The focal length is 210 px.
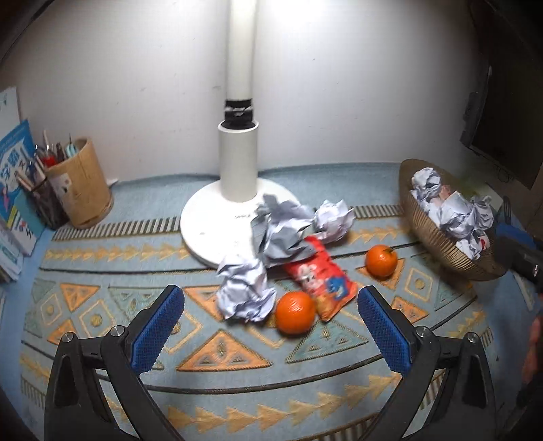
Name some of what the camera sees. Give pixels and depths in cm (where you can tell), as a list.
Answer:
- red snack packet (321, 278): 20.7 cm
- pen cup (80, 188)

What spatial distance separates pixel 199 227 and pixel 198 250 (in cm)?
3.3

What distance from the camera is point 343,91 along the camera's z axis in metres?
0.250

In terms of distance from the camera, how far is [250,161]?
24.7 cm

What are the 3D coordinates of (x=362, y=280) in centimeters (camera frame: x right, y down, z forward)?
(11.2, 6.4, 22.7)

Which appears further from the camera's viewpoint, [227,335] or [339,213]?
[339,213]

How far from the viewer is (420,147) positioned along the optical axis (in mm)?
331

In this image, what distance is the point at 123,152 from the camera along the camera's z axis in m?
0.262

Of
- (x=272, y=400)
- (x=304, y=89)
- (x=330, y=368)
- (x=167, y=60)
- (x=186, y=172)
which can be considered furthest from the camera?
(x=186, y=172)

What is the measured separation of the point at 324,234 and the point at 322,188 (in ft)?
0.425

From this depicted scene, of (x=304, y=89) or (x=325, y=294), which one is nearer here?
(x=325, y=294)

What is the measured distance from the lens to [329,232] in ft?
0.784

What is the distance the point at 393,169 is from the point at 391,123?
102 mm

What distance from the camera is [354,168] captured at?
35.5 cm

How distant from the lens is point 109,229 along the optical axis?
24.9 centimetres

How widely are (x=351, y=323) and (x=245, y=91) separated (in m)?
0.278

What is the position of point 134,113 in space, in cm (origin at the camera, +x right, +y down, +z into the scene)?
(-19.6, -16.4, 22.5)

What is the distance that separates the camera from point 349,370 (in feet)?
0.507
